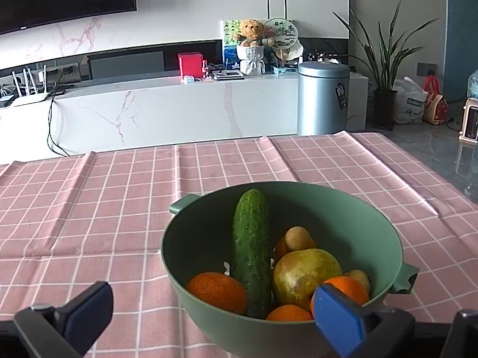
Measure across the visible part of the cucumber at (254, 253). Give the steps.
Real size ~ 3.6 cm
Edges: (231, 254), (272, 253)
Apparent size = sqrt((272 - 231)**2 + (254 - 253)**2) = 41 px
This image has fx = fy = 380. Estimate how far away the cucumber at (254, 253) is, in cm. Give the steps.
Depth = focal length * real size / apparent size = 380 * 3.6 / 41 = 33.4 cm
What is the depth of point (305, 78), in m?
1.66
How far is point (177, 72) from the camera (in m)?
2.04
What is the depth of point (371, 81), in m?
2.06
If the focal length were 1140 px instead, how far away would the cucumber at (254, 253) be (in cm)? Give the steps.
Depth = focal length * real size / apparent size = 1140 * 3.6 / 41 = 100.1 cm
